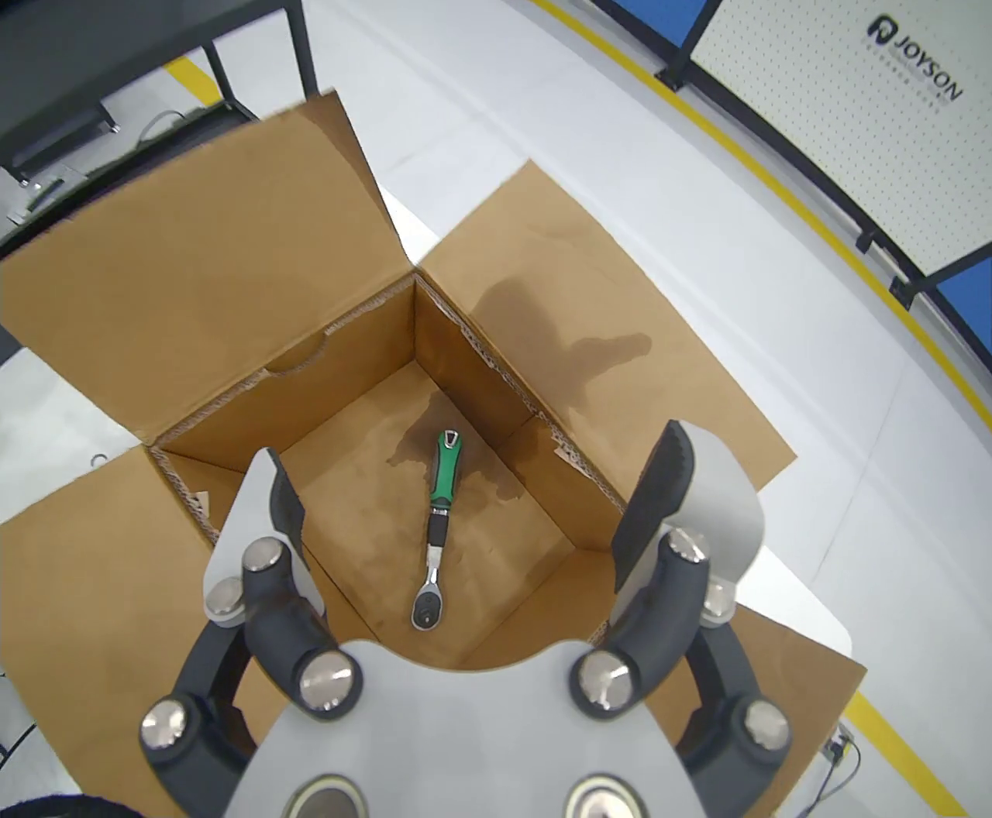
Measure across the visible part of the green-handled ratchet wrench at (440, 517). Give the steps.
True span ~ 19.5 cm
Edge pixels: (424, 630), (454, 429)
Span in pixels = sqrt((454 - 424)**2 + (630 - 429)**2) = 203 px
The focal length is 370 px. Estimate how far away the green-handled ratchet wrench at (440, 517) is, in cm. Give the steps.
Distance = focal length * true span / span in pixels = 370 * 19.5 / 203 = 35.5 cm
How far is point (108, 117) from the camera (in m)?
1.118
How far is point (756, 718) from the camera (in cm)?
6.2
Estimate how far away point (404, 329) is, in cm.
36.0
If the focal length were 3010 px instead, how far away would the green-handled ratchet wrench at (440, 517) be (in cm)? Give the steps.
Distance = focal length * true span / span in pixels = 3010 * 19.5 / 203 = 289.1 cm
